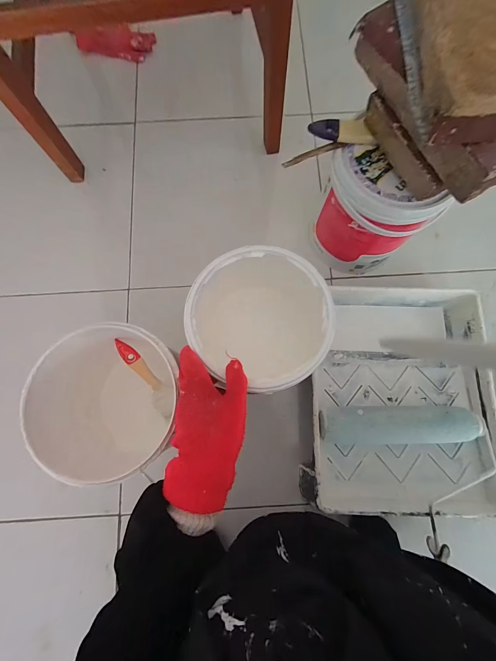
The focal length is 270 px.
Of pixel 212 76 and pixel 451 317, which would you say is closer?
pixel 451 317

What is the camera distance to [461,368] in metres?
0.465

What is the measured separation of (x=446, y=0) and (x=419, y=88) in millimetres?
56

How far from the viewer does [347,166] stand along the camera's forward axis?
14.57 inches

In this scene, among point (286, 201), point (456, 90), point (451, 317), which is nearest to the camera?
point (456, 90)

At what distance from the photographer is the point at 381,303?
1.656ft

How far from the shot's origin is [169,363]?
0.321 meters

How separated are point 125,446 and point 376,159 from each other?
22.78 inches

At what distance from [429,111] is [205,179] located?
48.2 cm

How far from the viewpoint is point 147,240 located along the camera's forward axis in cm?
60.3

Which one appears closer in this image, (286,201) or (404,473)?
(404,473)

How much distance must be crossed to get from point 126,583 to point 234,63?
1.018 metres

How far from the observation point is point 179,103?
670mm

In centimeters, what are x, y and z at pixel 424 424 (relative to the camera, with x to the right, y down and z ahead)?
(26.3, 14.1, 40.4)

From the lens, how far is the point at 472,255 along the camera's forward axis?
553mm

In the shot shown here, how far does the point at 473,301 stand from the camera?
0.462m

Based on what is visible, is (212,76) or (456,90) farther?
(212,76)

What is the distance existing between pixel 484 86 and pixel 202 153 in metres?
0.534

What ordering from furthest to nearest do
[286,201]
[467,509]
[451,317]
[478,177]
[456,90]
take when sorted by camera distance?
1. [286,201]
2. [451,317]
3. [467,509]
4. [478,177]
5. [456,90]

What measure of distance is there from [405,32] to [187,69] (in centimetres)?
62.3

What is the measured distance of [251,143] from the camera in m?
0.617

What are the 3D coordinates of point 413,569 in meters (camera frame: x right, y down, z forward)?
(0.144, 0.209, 0.234)

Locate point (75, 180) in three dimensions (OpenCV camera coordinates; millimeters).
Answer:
(-365, -317, 595)
